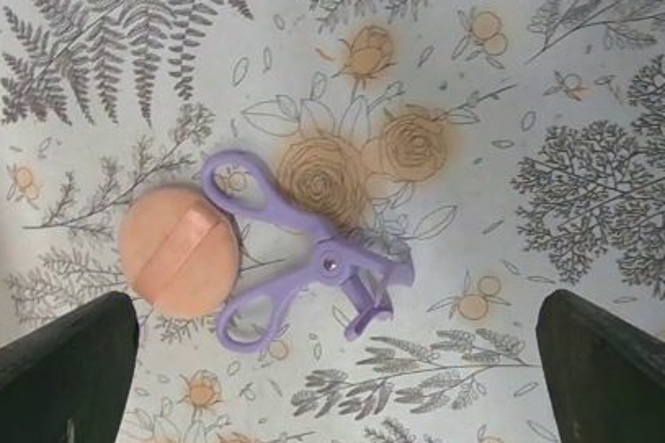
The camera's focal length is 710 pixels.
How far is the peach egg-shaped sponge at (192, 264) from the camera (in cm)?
32.2
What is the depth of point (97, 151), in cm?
32.3
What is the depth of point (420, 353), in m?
0.291
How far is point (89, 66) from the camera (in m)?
0.315
